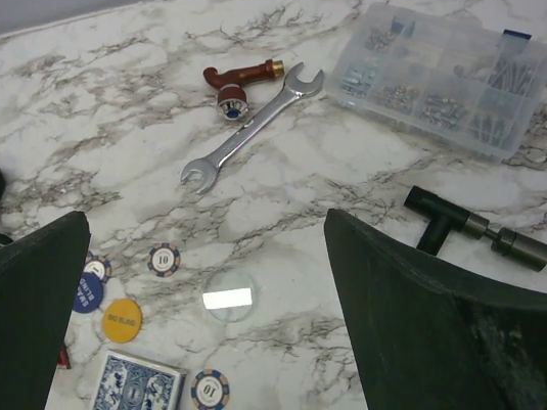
The silver wrench at (245,129) — how far ahead of the fingertips along the approach axis? (Unit: mm) Just the number.
283
From the wrist camera, does the silver wrench at (245,129) show up left or right of the gripper?
right
